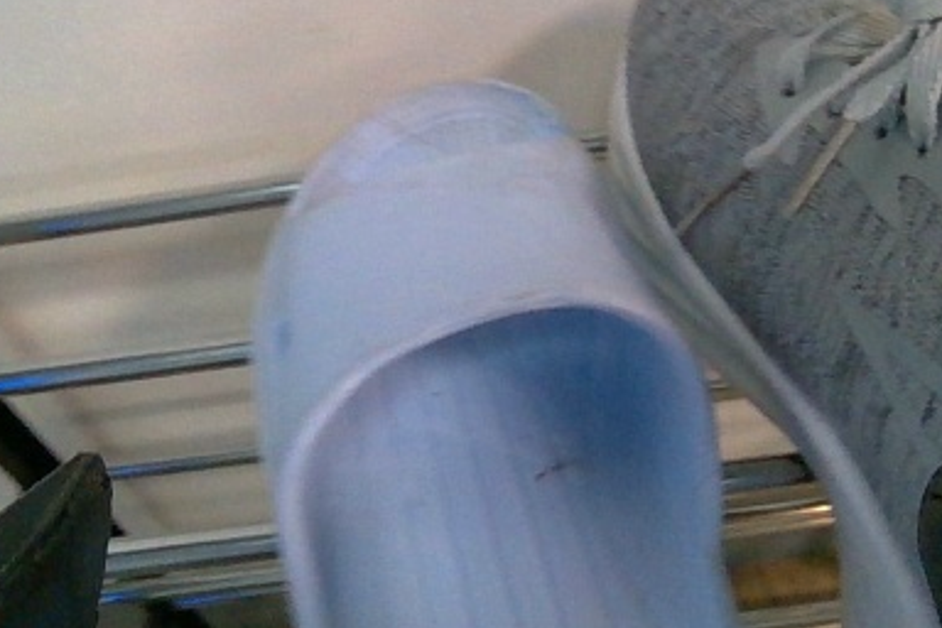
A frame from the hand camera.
[request] For the grey knit laced sneaker at (x=879, y=236) to stay on its side of the gripper but get farther away, must it move left or right in the camera's view?
[reply] Right.
[request] If a strip of tape covers one side edge of the picture far enough to hide the pale blue ribbed rubber slipper at (x=486, y=509) but not the grey knit laced sneaker at (x=879, y=236), which edge is it on: right or left?
[reply] Left.
[request] Treating the picture as a map oriented with south at the top, which is further south: the pale blue ribbed rubber slipper at (x=486, y=509) or the grey knit laced sneaker at (x=879, y=236)?
[reply] The grey knit laced sneaker.
